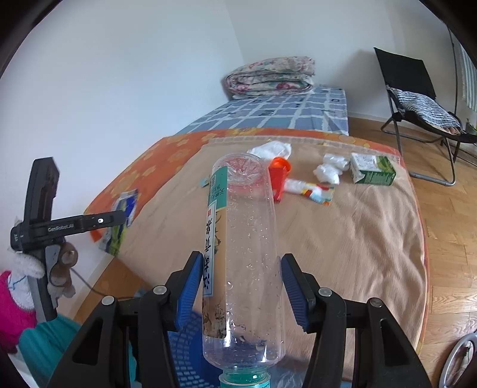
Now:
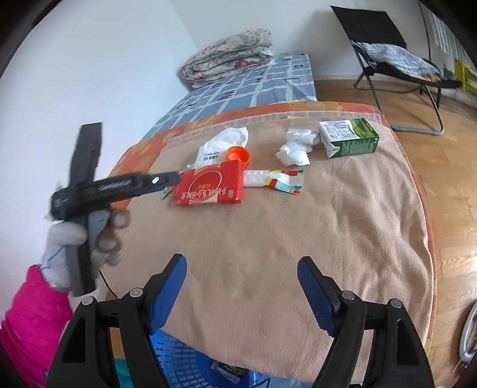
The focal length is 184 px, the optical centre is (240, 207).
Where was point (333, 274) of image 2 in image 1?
[349, 269]
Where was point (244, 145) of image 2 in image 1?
[286, 158]
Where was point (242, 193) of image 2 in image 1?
[282, 196]
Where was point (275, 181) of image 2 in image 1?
[310, 191]
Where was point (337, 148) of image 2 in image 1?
[362, 176]
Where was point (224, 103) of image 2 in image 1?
[264, 119]
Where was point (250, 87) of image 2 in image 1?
[290, 110]
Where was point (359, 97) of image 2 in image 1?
[384, 139]
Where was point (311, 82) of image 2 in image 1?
[345, 118]
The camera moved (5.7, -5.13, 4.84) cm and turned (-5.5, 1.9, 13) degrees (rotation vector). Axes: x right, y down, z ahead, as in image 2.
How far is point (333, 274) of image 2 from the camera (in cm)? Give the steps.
In image 1: (349, 269)
Lens distortion: too large to triangulate
Estimated depth: about 19.8 cm
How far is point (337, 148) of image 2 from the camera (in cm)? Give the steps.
In image 1: (362, 176)
Lens distortion: too large to triangulate
Estimated depth: about 27.4 cm
